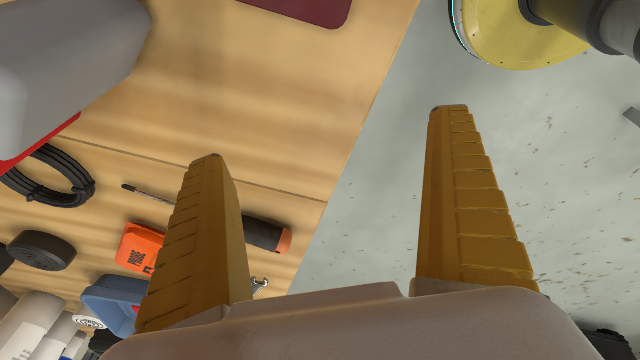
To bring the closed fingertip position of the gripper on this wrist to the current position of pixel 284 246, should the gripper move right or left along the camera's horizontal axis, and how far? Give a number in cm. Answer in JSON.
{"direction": "left", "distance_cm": 4.5}

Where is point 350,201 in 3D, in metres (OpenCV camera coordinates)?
(0.186, 0.131, 1.676)

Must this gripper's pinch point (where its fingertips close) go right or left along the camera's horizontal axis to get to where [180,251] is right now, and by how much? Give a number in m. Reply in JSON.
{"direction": "left", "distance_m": 0.049}

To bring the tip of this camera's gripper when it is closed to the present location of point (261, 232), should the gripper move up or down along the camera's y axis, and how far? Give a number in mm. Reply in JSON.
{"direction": "down", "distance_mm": 79}

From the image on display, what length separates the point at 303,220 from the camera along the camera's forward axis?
0.336 m

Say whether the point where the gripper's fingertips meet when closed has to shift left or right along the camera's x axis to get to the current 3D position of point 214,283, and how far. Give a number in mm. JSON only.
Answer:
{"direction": "left", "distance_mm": 33}

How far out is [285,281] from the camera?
0.456 meters

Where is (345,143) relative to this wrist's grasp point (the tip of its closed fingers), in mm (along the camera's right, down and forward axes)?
(20, -16, 83)

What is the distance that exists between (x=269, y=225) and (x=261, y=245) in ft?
0.082

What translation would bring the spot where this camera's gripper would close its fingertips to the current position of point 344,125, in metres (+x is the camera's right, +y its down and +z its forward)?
(0.018, -0.030, 0.070)

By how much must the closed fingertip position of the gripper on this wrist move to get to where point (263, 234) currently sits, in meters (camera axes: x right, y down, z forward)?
(-0.070, 0.081, 0.155)

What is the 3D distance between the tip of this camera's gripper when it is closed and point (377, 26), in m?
0.093

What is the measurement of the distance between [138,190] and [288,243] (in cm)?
18.1

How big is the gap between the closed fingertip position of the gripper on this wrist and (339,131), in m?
0.080

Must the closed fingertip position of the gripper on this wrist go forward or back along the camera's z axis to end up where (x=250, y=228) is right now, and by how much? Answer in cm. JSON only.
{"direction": "forward", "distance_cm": 15.3}

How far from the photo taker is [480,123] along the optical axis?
1.236 meters

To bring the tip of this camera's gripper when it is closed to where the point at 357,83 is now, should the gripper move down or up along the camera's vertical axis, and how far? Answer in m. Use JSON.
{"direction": "up", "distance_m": 0.057}

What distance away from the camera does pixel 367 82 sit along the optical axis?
0.685 feet

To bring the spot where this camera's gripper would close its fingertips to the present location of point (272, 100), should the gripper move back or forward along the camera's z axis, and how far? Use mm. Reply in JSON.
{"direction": "forward", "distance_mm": 59}
